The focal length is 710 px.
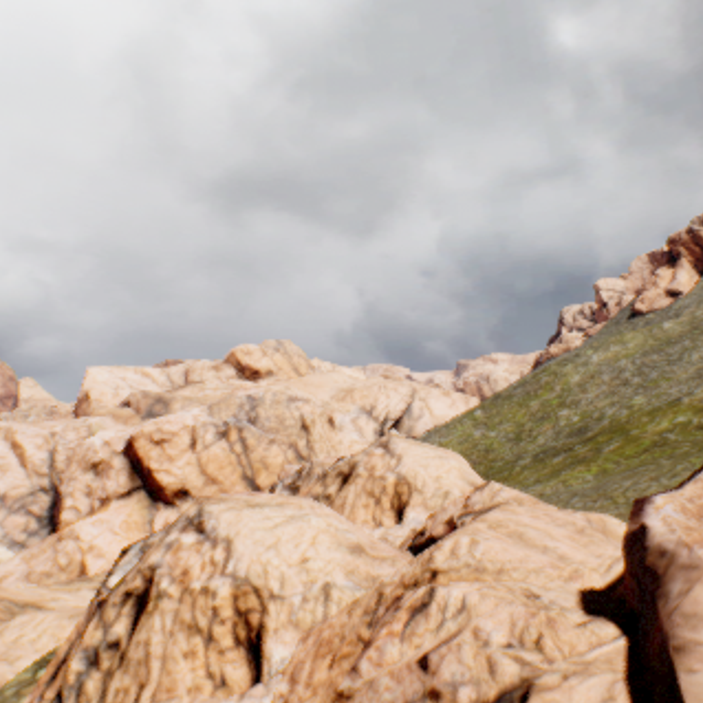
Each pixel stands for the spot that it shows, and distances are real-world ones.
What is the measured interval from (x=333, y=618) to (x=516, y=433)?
200 feet

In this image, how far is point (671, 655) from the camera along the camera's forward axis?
31.9 ft

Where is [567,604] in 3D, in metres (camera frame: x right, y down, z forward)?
(4.71, 5.32, 15.66)

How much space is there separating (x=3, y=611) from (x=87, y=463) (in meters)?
39.6

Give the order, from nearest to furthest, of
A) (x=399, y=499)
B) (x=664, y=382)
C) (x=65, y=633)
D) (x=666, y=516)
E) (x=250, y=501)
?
(x=666, y=516)
(x=250, y=501)
(x=65, y=633)
(x=399, y=499)
(x=664, y=382)

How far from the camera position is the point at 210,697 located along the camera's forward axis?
68.4ft

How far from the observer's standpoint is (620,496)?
31709 mm

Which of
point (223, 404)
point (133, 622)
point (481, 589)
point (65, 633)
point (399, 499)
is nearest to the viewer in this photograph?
point (481, 589)

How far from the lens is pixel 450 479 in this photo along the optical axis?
37174mm

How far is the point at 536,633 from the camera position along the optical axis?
1348 centimetres

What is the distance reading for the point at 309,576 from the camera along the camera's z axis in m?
22.5

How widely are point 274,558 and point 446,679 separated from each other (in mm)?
11201

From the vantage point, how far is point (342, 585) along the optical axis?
22.1 meters

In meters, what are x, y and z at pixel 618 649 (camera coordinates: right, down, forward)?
(4.49, 4.85, 12.17)

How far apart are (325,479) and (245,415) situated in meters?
40.5

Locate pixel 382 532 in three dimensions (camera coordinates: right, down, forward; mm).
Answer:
(1632, 8117, 34161)

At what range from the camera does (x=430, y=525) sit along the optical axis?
94.0ft

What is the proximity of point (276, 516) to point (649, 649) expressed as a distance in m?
15.8

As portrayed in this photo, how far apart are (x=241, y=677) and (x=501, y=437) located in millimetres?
59897

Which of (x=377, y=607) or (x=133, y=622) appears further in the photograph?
(x=133, y=622)

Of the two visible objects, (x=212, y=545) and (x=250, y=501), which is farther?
(x=250, y=501)

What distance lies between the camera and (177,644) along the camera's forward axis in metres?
22.4
